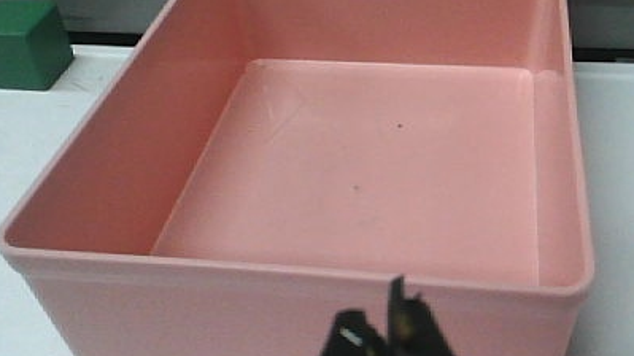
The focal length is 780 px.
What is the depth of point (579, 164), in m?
0.332
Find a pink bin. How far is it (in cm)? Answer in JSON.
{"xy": [340, 115], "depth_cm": 54.5}
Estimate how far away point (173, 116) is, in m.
0.476
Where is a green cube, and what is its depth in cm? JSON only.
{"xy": [19, 43], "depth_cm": 57.0}
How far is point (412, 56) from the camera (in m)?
0.587
